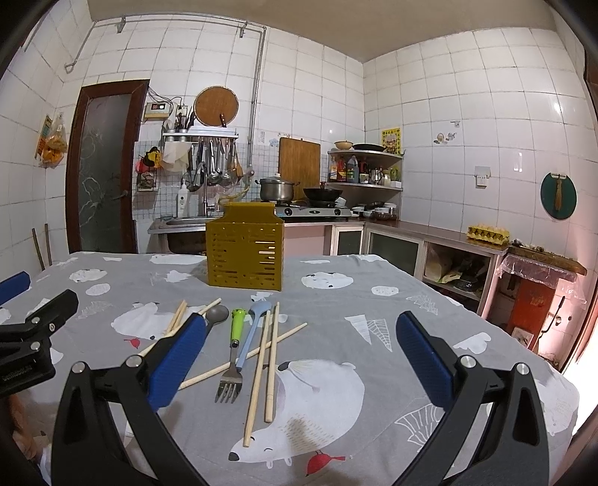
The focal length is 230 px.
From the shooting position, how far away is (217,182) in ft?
5.244

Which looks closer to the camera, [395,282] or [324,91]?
[395,282]

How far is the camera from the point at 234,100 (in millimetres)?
1564

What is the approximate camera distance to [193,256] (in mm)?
601

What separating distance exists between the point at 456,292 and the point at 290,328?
4.637 ft

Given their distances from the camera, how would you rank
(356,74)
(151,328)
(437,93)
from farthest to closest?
(356,74)
(437,93)
(151,328)

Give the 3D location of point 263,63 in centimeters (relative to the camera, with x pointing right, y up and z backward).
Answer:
(-33.5, 165.7, -159.7)

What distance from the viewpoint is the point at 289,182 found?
1.548 m

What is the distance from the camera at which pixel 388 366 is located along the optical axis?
228 millimetres

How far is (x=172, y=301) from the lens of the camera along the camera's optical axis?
35.5cm

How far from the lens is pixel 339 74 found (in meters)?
2.031

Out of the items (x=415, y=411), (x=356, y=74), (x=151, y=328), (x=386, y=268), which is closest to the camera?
(x=415, y=411)

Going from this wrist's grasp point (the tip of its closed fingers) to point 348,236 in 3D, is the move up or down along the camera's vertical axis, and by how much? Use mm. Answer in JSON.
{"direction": "up", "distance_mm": 106}

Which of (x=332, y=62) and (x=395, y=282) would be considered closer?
(x=395, y=282)

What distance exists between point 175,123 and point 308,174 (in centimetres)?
125.3

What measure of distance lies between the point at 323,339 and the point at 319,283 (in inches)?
7.73

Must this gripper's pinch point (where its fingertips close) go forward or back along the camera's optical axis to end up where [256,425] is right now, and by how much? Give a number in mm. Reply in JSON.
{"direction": "forward", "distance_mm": 20}

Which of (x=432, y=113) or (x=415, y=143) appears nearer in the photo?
(x=432, y=113)

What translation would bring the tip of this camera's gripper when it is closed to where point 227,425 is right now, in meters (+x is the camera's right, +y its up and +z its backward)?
(-0.063, -0.117, -0.015)

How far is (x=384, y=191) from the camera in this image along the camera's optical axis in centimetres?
223.9

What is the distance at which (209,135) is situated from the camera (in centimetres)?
149.4

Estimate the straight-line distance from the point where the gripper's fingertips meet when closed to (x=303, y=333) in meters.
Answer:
0.192

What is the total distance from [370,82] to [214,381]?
298.3 cm

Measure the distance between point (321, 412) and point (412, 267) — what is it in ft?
4.827

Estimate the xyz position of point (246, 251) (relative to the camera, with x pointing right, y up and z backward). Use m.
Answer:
(-0.101, -0.012, -0.429)

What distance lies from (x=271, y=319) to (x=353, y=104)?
2.621 meters

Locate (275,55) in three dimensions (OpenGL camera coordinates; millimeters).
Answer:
(-236, 1809, -1630)
